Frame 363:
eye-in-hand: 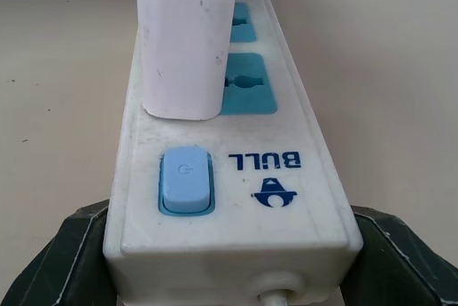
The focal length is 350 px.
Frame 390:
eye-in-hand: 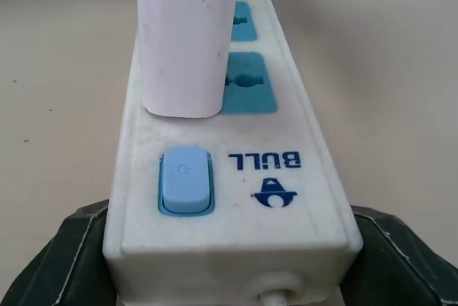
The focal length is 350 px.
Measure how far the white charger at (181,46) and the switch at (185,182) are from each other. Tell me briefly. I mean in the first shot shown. The 3D distance between the white charger at (181,46) and the switch at (185,182) comes to 3.1 cm.
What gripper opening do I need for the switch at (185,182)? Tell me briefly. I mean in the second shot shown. A grasp on the switch at (185,182) requires a jaw opening of about 1.3 cm.
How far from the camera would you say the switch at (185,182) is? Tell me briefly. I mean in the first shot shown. Seen from the camera, the switch at (185,182) lies at a depth of 7.8 cm.
